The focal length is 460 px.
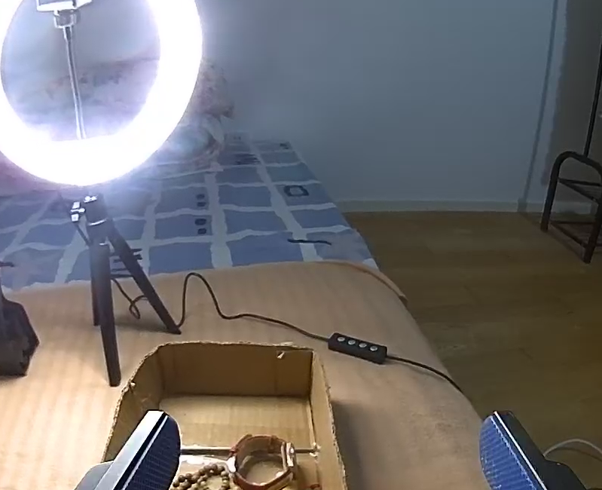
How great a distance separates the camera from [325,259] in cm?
79.1

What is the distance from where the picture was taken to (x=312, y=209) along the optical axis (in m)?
1.044

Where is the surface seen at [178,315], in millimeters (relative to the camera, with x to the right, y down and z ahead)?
(-166, 93, 609)

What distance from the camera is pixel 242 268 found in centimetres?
73.7

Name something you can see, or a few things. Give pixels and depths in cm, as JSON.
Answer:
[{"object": "box", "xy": [328, 425], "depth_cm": 35.9}, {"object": "watch", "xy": [264, 463], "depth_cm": 37.7}]

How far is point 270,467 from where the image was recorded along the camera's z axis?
374mm

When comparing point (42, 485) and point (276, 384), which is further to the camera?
point (276, 384)

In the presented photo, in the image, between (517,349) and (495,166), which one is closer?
(517,349)

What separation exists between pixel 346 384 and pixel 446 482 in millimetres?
159

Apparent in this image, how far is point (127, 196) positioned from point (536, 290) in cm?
125.9

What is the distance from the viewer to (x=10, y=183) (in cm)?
112.2

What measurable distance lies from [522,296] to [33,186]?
4.915ft

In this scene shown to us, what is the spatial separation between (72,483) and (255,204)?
789 mm

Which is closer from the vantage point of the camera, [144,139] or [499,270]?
[144,139]

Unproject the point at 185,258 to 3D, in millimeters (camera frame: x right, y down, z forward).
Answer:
(-201, 22, 792)

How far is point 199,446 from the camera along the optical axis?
39.0 cm

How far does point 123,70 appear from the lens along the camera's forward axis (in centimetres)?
40.2

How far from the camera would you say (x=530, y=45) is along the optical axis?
5.717 feet
